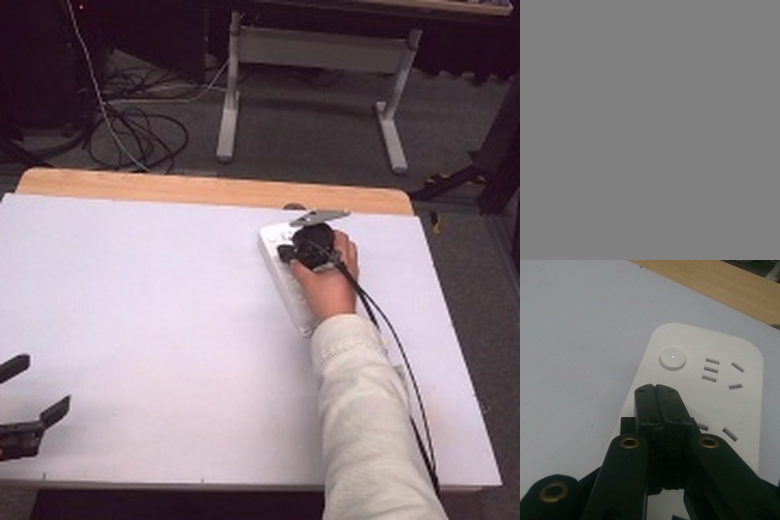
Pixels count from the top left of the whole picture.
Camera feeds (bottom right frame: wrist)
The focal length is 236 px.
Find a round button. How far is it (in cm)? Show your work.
Location: (672, 358)
Edges: (660, 359), (685, 359)
Size in pixels = 685 − 660 = 25 px
Real size ≈ 1.4 cm
Depth = focal length × real size / size in pixels = 236 × 1.4 / 25 = 13.2 cm
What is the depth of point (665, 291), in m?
0.217
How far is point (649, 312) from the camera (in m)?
0.201
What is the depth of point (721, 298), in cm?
23.7
